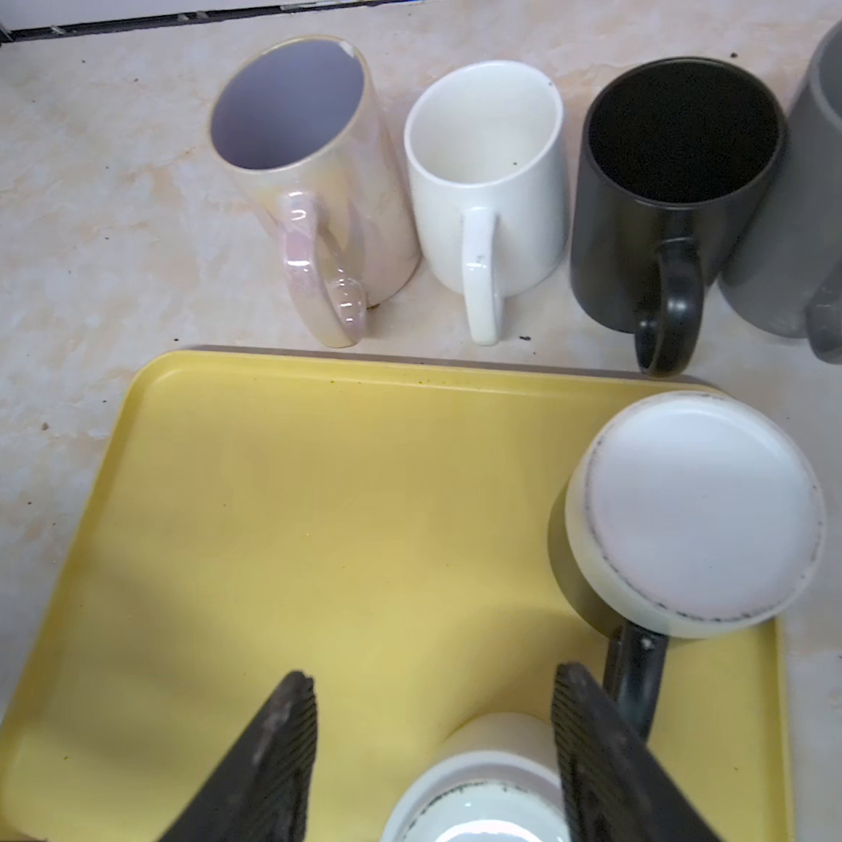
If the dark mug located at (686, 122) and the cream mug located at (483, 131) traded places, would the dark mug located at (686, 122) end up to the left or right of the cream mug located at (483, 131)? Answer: Left
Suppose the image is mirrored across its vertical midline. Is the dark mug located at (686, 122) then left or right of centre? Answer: Left
